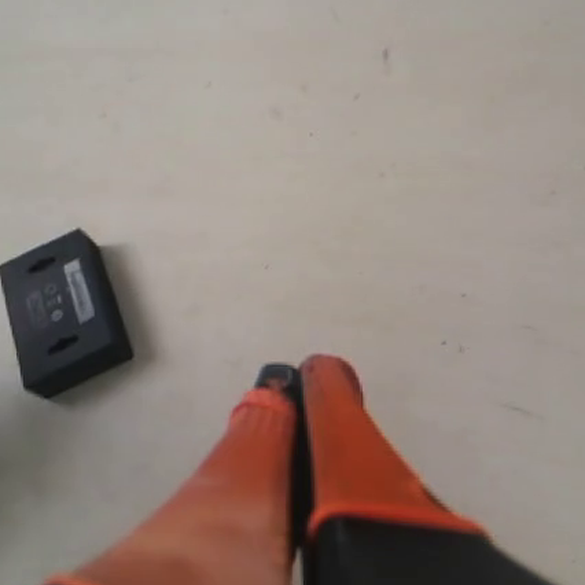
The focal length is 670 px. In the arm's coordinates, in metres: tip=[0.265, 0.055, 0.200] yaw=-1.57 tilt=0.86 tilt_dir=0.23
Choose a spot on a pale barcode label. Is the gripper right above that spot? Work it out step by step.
Pale barcode label: at (83, 304)
Where the gripper would land: (415, 519)
Offset right in the picture ≈ -0.174 m
Offset up in the picture ≈ 0.109 m
Picture right, in the arm's axes = (cos(yaw), sin(yaw)) = (cos(-1.57), sin(-1.57)) = (0.001, -1.000)
Picture up, in the arm's axes = (-sin(yaw), cos(yaw)) = (1.000, 0.001)
Move = offset right · picture right + offset up · picture up = -0.174 · (0.001, -1.000) + 0.109 · (1.000, 0.001) = (0.109, 0.174) m
Target = tip + move = (0.265, 0.055) + (0.109, 0.174) = (0.374, 0.229) m
Length of the move = √(0.109² + 0.174²) = 0.205 m
Lined up (within 0.02 m)? 0.205 ≥ 0.02, so no
